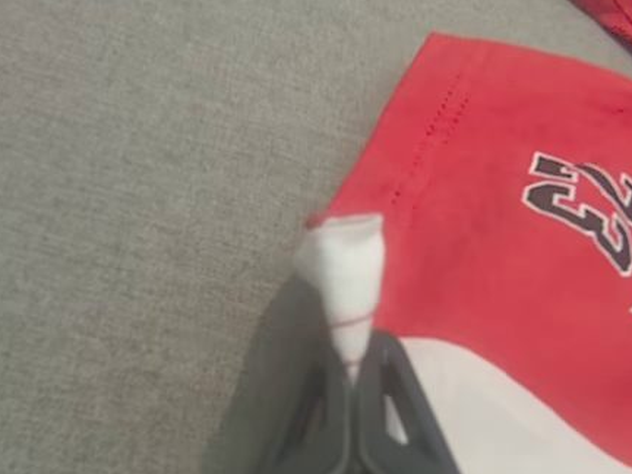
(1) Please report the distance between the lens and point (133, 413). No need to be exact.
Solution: 128mm
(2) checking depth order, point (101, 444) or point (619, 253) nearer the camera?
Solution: Point (101, 444)
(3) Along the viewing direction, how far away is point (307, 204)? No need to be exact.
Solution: 170mm
